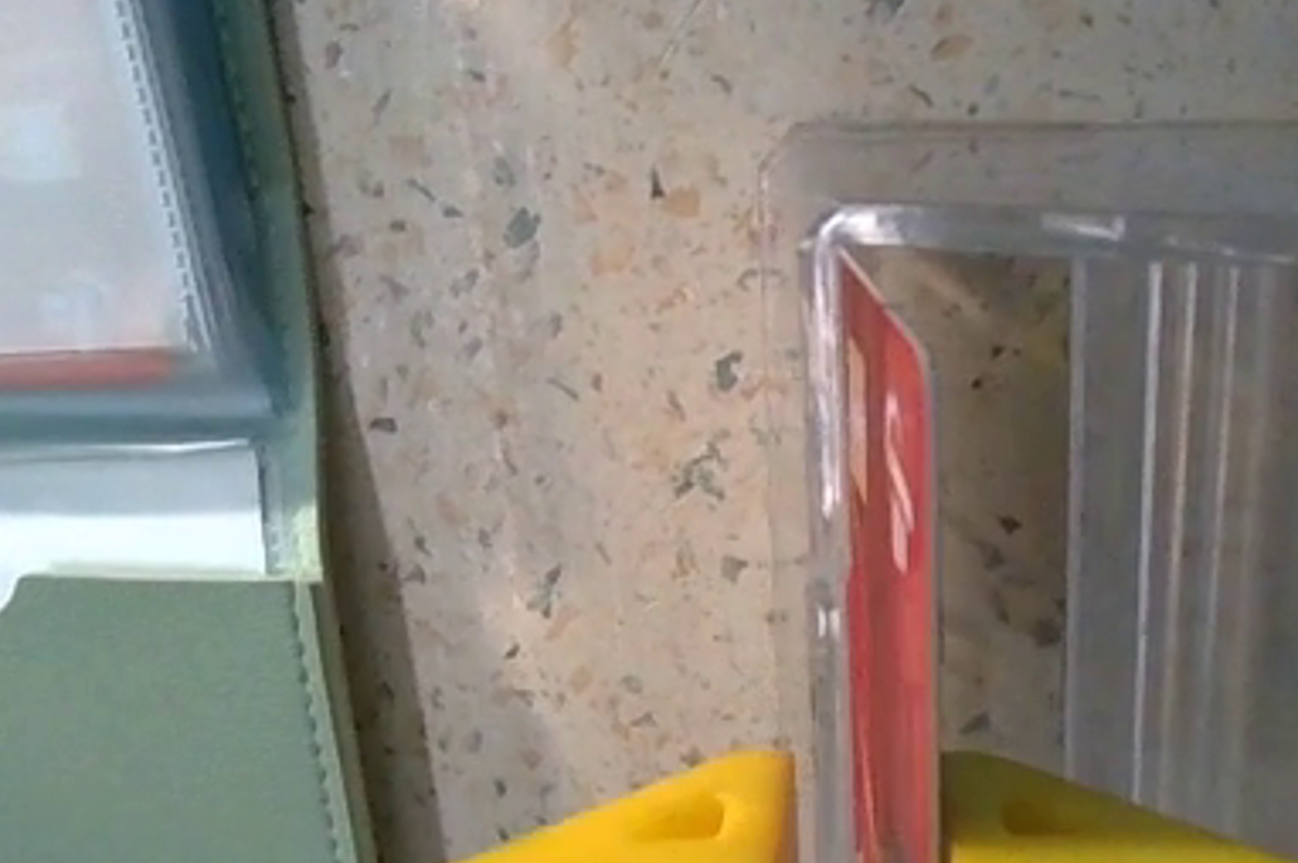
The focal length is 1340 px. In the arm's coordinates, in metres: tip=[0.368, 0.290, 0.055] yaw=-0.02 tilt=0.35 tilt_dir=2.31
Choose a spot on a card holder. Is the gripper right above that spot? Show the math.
Card holder: at (22, 344)
Going straight down, the gripper lands at: (960, 584)
Error right in the picture: about -0.103 m
Error up in the picture: about 0.022 m
Picture right, in the arm's axes = (cos(yaw), sin(yaw)) = (cos(-0.02), sin(-0.02)) = (1.000, -0.020)
Picture up, in the arm's axes = (-sin(yaw), cos(yaw)) = (0.020, 1.000)
Move = error right * picture right + error up * picture up = -0.103 * (1.000, -0.020) + 0.022 * (0.020, 1.000) = (-0.103, 0.024) m
Target = tip + move = (0.368, 0.290) + (-0.103, 0.024) = (0.265, 0.314) m
Length of the move = sqrt((-0.103)^2 + 0.024^2) = 0.106 m
Lined up (within 0.02 m)? 0.106 >= 0.02, so no
